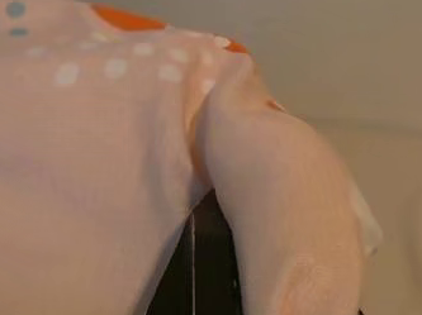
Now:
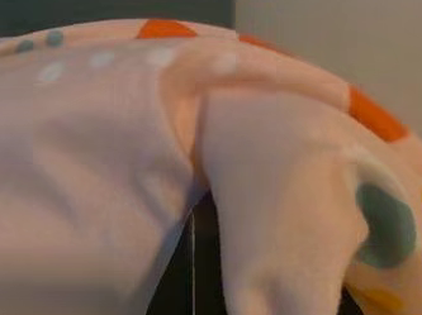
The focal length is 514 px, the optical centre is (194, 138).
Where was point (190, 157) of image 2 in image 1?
moved
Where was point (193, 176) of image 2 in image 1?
moved
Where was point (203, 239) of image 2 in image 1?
on the gripper
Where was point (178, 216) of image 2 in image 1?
moved
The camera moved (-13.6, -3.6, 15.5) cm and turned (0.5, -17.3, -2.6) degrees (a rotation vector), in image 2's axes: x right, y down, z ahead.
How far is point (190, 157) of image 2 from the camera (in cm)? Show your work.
In image 1: it moved, so can't triangulate
Estimated depth ≈ 10.3 cm
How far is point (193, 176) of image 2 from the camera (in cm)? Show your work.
In image 1: it moved, so can't triangulate
Estimated depth ≈ 10.1 cm
